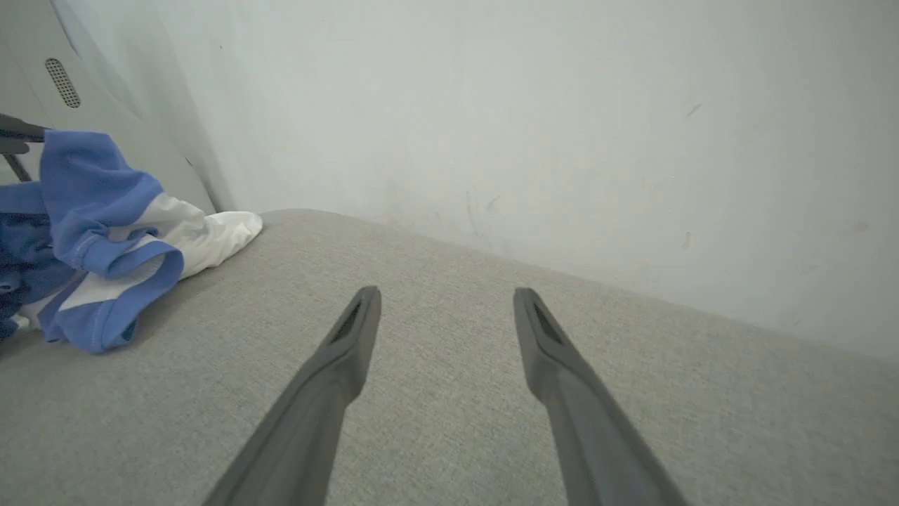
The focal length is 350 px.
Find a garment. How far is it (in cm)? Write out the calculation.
Pixel: (135, 239)
Edge pixels: (69, 340), (154, 178)
Apparent size = √((154 − 69)² + (340 − 178)²) = 183 px
Real size ≈ 14.2 cm
Depth = focal length × real size ÷ apparent size = 350 × 14.2 ÷ 183 = 27.2 cm
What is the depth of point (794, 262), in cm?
31.2
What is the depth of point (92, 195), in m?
0.271
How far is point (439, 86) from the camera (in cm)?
43.3
